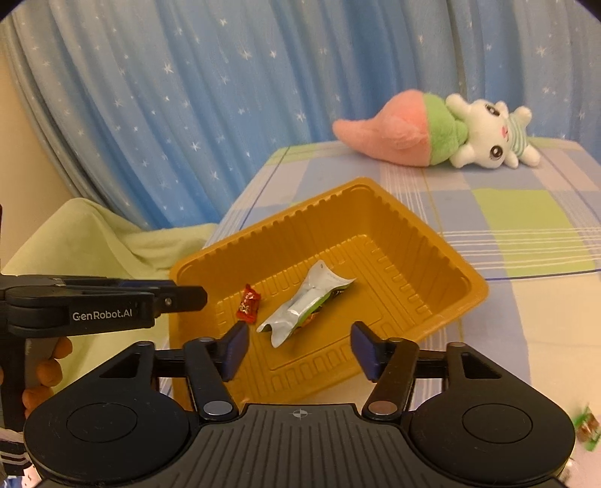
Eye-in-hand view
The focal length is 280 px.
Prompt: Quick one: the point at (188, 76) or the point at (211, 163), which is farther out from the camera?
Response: point at (211, 163)

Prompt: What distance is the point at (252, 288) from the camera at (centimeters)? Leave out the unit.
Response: 35.0

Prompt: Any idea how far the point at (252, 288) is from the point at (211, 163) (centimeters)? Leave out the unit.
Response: 60.8

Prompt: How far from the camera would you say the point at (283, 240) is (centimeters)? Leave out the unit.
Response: 33.9

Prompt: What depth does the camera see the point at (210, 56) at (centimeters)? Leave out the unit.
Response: 56.6

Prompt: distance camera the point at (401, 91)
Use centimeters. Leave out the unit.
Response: 59.8

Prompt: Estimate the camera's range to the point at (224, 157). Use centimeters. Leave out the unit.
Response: 80.2

